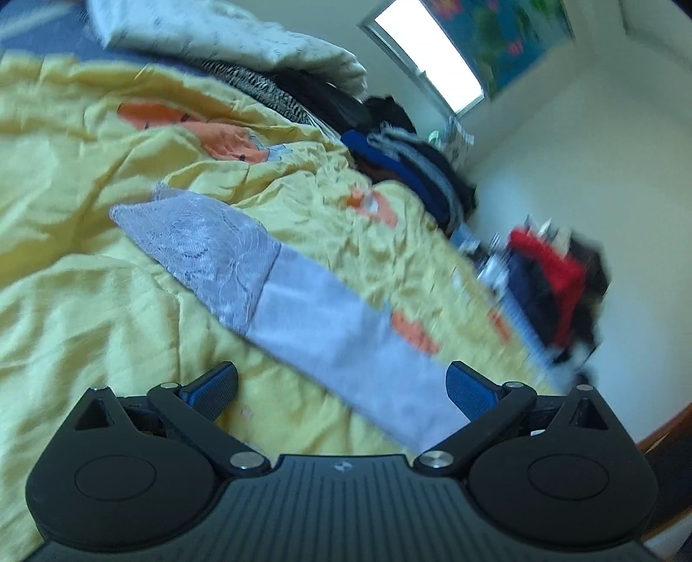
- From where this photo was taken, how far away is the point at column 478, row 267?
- 81cm
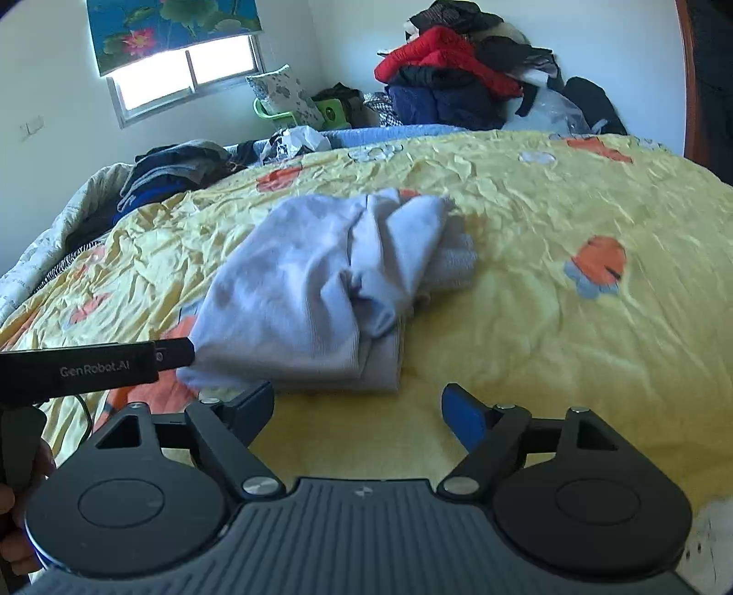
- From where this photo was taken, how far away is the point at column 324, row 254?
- 25cm
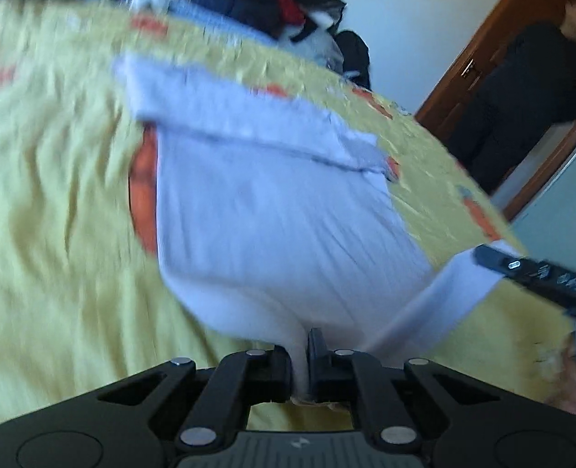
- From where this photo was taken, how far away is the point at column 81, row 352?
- 14cm
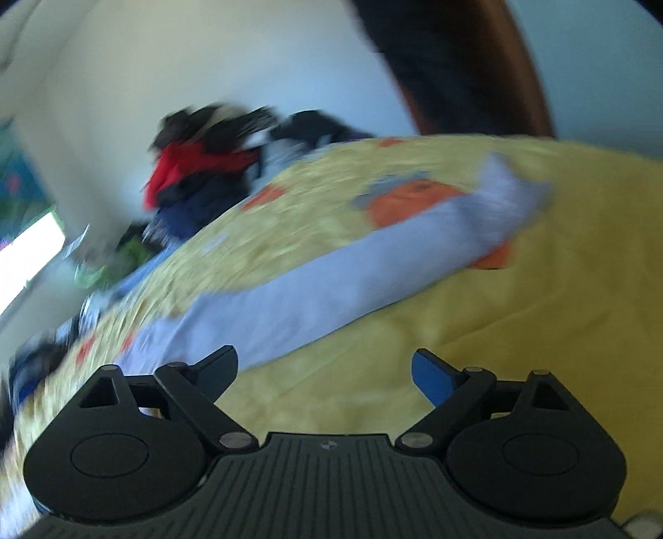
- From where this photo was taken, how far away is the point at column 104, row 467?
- 4cm
